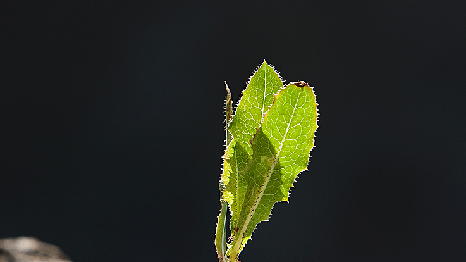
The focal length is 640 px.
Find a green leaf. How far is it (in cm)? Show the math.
Position in the image: (272, 160)
Edges: (234, 252), (307, 85)
Size in the image = sqrt((307 - 234)**2 + (252 - 85)**2) = 182 px
True size ~ 4.7 cm
Distance from the camera = focal length * true size / size in the image = 640 * 4.7 / 182 = 16.5 cm
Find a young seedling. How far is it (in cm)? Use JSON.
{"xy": [259, 169], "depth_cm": 16.8}
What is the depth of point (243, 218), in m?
0.17
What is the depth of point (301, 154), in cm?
16.7
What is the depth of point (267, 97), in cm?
16.4
